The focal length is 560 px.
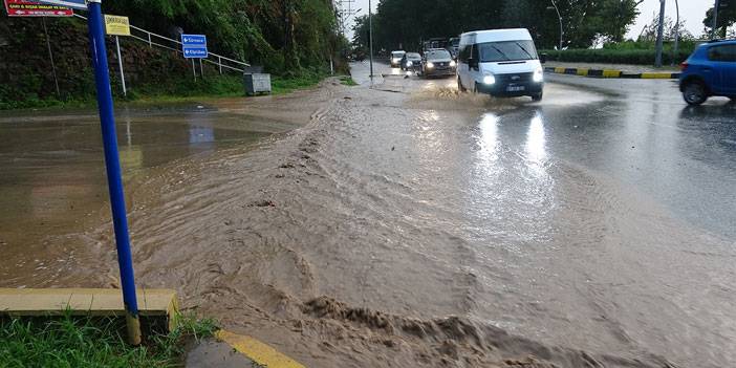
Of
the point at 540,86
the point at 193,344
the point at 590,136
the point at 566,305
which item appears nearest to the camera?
the point at 193,344

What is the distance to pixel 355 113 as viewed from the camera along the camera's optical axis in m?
14.5

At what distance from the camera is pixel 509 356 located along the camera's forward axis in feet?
10.2

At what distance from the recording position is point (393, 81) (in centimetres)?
3089

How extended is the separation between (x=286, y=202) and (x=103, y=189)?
236 centimetres

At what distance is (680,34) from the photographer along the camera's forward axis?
4012 cm

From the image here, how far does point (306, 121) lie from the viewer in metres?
13.2

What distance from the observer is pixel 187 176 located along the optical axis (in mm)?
7371

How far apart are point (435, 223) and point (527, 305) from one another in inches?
69.9

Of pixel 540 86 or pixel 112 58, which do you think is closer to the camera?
pixel 540 86

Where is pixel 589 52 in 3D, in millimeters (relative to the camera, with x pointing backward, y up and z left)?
(-41062, 9652, -16332)

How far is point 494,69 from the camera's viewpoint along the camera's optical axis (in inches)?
595

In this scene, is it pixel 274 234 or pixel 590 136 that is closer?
pixel 274 234

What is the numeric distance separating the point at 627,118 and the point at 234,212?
30.7ft

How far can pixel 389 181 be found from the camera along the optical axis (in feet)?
23.0

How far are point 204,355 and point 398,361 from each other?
102 centimetres

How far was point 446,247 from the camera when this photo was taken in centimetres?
476

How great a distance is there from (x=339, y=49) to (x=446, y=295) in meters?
43.3

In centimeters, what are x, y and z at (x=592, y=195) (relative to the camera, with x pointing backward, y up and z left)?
(-620, -13, -250)

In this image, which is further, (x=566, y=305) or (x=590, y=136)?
(x=590, y=136)

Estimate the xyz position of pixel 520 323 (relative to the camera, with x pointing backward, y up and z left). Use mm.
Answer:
(-3480, -870, -952)

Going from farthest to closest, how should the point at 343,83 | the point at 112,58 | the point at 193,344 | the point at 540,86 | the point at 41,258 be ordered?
the point at 343,83
the point at 112,58
the point at 540,86
the point at 41,258
the point at 193,344

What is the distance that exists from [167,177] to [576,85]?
61.9ft
